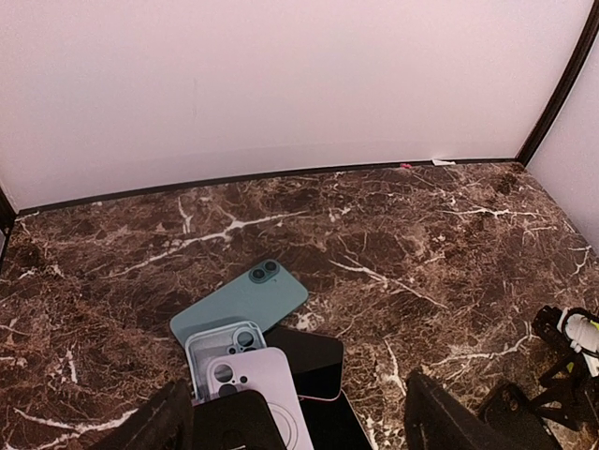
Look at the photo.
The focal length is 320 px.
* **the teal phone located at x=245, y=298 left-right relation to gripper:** Left.
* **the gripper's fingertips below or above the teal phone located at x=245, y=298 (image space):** Below.
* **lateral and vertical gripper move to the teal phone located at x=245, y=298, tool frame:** Left 5.3 cm / down 12.0 cm.
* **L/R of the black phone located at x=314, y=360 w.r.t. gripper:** Right.
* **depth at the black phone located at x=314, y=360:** 30.1 cm.
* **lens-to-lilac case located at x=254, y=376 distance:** 26.0 cm.
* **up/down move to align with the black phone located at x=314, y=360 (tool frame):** Down 15.7 cm.
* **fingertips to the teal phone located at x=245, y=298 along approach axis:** 21.4 cm.
